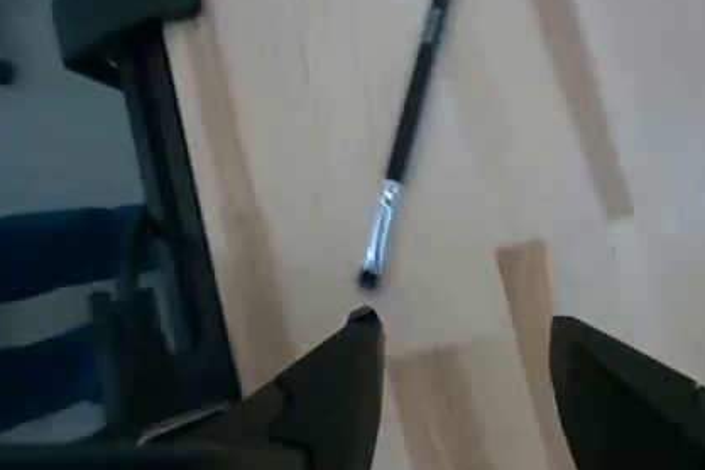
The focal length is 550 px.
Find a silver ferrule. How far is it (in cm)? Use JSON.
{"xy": [393, 188], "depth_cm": 17.7}
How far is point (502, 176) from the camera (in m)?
0.171
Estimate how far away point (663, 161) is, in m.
0.161
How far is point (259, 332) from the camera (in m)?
0.187
